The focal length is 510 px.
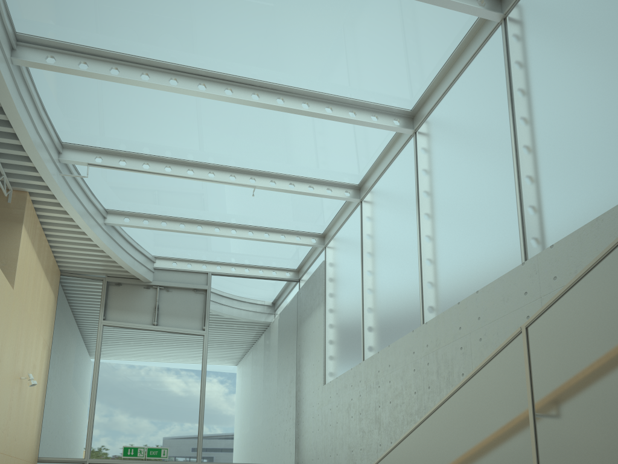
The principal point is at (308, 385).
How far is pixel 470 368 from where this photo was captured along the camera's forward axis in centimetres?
492

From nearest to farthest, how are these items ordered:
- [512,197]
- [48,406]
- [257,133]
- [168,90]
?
[512,197]
[168,90]
[257,133]
[48,406]

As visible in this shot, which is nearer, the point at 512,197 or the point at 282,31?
the point at 512,197

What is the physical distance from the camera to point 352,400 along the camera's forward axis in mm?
7703

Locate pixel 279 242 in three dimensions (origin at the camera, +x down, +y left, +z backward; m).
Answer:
(-2.63, 0.54, -9.42)

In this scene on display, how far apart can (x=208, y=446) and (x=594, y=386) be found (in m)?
8.85

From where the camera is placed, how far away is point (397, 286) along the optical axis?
6.63 meters

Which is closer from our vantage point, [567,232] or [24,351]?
[567,232]

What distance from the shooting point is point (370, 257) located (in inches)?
297

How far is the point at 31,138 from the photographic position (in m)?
5.82

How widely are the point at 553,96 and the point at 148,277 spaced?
785 centimetres

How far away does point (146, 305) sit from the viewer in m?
10.2

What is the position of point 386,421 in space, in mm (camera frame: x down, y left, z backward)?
(457, -992, -6562)

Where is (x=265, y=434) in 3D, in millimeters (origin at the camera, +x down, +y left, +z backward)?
(976, 882, -10339)

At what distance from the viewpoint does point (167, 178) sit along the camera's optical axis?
7.64 metres

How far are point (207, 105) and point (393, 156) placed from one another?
251 cm

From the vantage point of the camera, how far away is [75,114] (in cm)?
622

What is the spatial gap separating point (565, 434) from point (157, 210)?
8196mm

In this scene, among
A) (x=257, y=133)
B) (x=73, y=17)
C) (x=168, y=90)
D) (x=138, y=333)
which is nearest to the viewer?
(x=73, y=17)

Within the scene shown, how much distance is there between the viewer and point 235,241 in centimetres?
978

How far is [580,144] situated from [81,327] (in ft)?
28.3

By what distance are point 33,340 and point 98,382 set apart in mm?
1762

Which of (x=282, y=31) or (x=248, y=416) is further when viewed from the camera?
(x=248, y=416)
